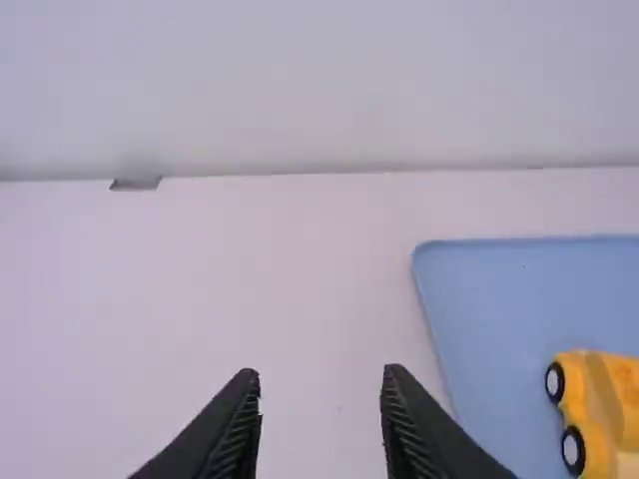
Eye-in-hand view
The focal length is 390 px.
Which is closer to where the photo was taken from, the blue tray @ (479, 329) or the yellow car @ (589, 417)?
the yellow car
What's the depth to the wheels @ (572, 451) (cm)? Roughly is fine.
25cm
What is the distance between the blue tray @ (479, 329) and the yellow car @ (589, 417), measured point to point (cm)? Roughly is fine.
11cm
